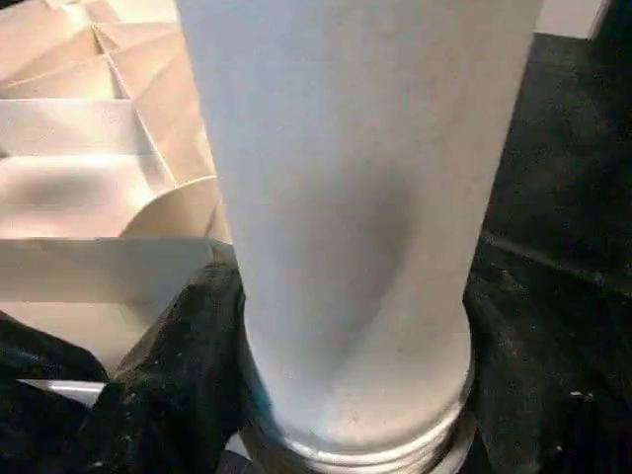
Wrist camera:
What's the depth of the spot at pixel (344,285) in this frame? roughly 57 mm
What's the camera depth reading for the tube at (347,197)? roughly 49 mm
What's the z-distance of the spot at pixel (354,439) from the camera? roughly 76 mm
